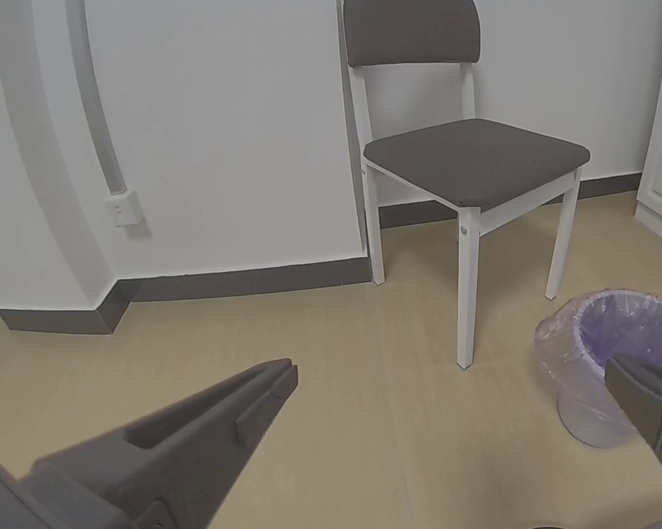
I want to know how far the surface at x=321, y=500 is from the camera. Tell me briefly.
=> Around 56.9 cm.
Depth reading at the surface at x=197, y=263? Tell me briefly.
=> About 100.9 cm.
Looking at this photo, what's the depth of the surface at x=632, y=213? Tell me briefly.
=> About 97.4 cm from the camera.
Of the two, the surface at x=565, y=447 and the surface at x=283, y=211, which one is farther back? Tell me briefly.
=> Farther: the surface at x=283, y=211
